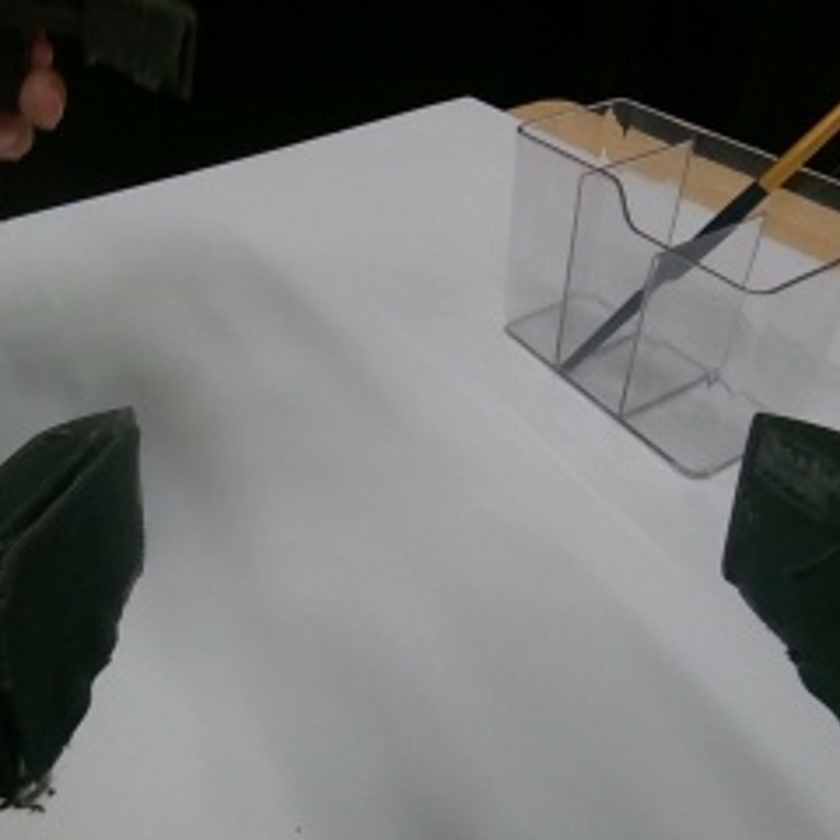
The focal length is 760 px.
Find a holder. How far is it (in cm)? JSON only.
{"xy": [729, 299], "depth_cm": 24.7}
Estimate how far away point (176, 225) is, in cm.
48.5
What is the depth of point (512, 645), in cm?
24.8
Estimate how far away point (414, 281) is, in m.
0.418
